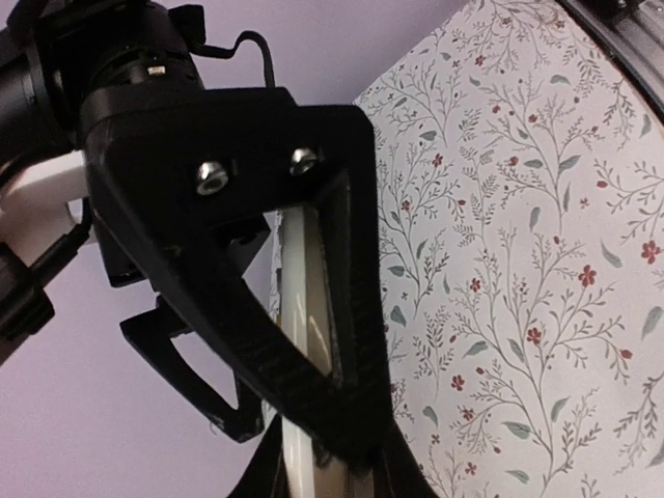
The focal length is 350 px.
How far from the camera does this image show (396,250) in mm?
465

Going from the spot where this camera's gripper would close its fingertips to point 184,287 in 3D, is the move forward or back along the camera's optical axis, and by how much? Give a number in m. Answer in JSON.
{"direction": "back", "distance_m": 0.037}

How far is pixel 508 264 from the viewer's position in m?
0.326

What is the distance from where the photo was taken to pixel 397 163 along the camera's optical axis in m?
0.510

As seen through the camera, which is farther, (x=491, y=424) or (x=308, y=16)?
(x=308, y=16)

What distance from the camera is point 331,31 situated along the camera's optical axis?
1.943 ft

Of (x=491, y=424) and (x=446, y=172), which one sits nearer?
(x=491, y=424)

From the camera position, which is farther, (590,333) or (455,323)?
(455,323)

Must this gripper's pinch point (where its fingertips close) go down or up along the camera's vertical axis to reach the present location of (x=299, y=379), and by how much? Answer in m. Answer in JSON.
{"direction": "up", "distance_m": 0.026}

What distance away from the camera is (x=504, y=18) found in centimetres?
39.3

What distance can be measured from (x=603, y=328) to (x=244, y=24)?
0.710m

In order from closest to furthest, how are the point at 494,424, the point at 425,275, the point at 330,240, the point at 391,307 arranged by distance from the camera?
the point at 330,240
the point at 494,424
the point at 425,275
the point at 391,307

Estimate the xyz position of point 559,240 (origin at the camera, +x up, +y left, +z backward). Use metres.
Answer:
(0.004, -0.217, -0.285)

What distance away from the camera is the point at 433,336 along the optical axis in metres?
0.379

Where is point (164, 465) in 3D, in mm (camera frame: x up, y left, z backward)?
(-378, 281, -480)

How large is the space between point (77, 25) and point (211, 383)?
0.611 m

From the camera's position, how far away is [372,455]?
68 mm

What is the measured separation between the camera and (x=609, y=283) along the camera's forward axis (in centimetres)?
23.5

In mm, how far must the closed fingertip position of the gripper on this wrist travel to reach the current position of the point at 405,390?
328

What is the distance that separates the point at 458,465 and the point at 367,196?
0.342 m

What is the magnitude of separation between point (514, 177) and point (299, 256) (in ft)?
1.108

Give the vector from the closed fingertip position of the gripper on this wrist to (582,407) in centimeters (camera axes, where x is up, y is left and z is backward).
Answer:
(-8.4, -21.2, -12.9)

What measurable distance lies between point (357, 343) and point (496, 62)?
1.534ft

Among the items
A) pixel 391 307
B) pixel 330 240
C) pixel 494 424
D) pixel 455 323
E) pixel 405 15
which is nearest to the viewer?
pixel 330 240

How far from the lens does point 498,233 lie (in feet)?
1.132

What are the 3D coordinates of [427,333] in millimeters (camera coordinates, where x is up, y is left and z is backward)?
(-102, -113, -386)

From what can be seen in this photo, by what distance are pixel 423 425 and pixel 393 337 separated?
0.386ft
